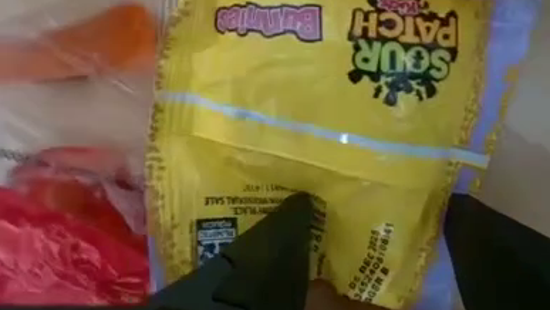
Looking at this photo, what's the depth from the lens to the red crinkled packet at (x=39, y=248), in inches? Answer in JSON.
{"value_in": 4.1}
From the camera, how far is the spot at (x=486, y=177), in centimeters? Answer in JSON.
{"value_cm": 8.4}
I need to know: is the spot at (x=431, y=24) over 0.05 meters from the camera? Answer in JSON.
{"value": true}
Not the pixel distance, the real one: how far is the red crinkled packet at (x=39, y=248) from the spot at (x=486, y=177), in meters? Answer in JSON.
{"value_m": 0.092}
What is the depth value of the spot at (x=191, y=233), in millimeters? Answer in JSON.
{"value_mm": 93}
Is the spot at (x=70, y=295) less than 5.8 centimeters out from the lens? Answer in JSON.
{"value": false}
